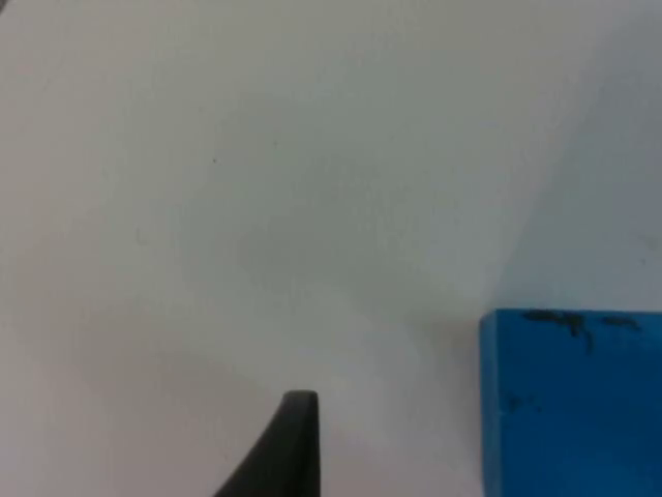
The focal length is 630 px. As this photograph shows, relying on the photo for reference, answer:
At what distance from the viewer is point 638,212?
0.180 meters

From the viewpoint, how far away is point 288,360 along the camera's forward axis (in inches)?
7.49

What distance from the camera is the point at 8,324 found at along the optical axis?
20.8 centimetres

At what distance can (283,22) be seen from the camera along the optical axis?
209 millimetres

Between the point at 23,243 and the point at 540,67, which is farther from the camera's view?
the point at 23,243

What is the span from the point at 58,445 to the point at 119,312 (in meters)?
0.045

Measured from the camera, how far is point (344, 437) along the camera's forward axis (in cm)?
18.4

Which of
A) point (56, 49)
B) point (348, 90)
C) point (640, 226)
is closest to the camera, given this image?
point (640, 226)

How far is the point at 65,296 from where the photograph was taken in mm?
206

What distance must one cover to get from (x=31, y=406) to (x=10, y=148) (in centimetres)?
8.7

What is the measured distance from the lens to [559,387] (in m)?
0.129

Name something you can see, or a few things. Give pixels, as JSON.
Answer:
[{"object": "blue cube", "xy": [571, 404]}]

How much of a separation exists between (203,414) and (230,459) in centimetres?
1.5

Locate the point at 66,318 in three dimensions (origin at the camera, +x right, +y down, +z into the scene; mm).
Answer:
(-86, 19, 205)

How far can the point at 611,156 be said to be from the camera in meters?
0.184

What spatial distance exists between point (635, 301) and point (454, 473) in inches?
2.70

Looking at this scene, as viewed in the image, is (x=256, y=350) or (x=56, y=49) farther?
(x=56, y=49)

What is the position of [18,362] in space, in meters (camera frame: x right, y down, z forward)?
(-0.102, 0.033, 0.205)
